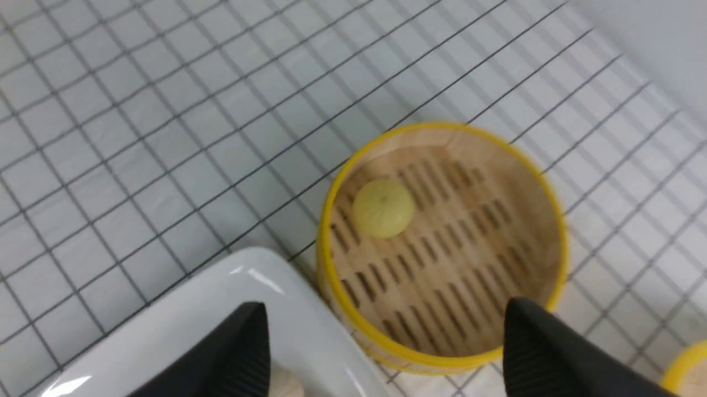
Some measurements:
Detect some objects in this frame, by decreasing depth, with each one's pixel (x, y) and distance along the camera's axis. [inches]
1. bamboo steamer basket: [487, 229], 19.7 in
2. round pale dumpling: [384, 208], 18.2 in
3. white tray: [306, 339], 17.9 in

